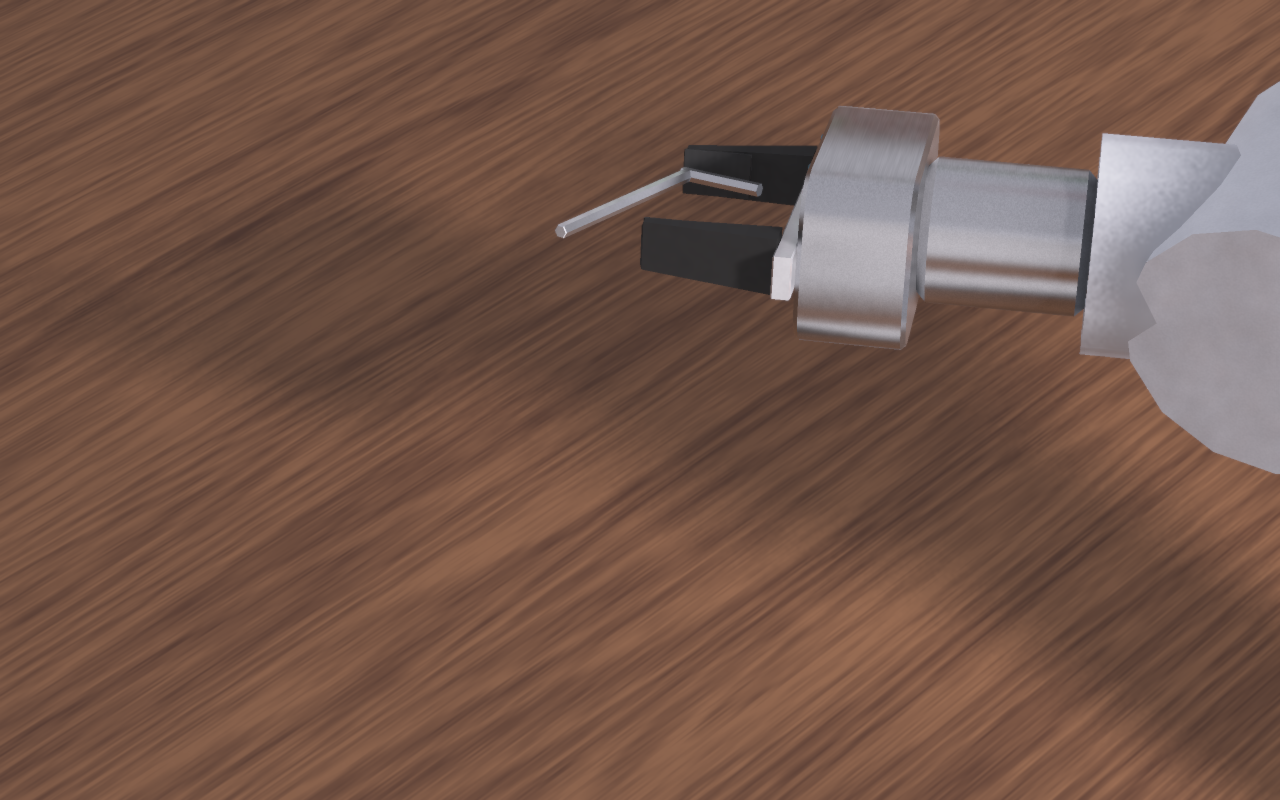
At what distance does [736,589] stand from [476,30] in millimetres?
400

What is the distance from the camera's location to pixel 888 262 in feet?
2.647

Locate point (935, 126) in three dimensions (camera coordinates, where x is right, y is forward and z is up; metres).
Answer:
(0.095, 0.870, 0.088)

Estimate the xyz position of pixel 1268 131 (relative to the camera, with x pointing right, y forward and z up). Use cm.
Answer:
(19.2, 82.6, 8.2)

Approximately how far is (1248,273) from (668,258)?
0.566 feet

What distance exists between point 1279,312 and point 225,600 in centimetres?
44.0

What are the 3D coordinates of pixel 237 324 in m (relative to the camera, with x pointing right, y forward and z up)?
(-0.173, 1.166, 0.033)

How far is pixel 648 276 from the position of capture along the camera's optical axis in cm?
118.7

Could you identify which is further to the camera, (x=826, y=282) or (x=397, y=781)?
(x=397, y=781)

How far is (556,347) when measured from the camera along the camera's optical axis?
1.153 metres

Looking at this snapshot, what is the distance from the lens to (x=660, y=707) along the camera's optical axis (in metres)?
1.000

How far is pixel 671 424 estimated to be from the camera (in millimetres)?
1116

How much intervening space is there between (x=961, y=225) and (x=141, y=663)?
0.376 meters

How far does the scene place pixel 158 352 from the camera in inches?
45.39

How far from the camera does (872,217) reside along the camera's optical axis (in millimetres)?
804

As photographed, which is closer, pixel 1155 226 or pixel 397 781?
pixel 1155 226

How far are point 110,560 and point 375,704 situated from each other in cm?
13.3

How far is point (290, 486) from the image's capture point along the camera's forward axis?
1091 millimetres

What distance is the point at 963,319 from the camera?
1163mm

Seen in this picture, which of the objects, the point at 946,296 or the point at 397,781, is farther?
the point at 397,781

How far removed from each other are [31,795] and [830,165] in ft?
1.249
